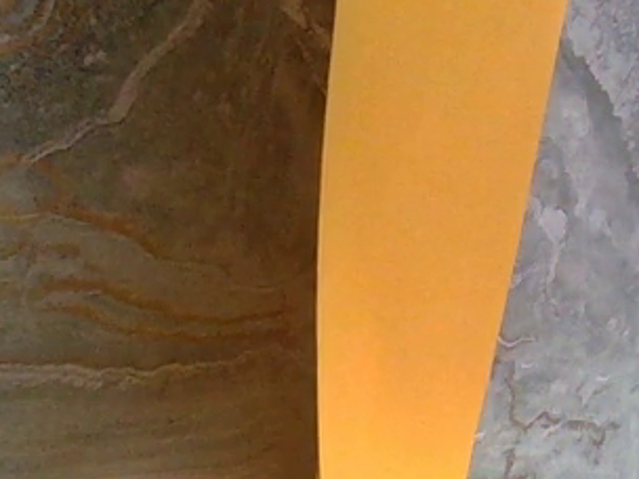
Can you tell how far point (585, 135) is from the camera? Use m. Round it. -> About 0.18 m
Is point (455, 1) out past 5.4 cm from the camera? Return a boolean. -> True
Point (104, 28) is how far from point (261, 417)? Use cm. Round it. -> About 6 cm
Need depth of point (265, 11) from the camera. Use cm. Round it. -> About 11 cm
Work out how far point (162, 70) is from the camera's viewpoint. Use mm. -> About 100 mm
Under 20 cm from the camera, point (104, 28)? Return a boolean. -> True
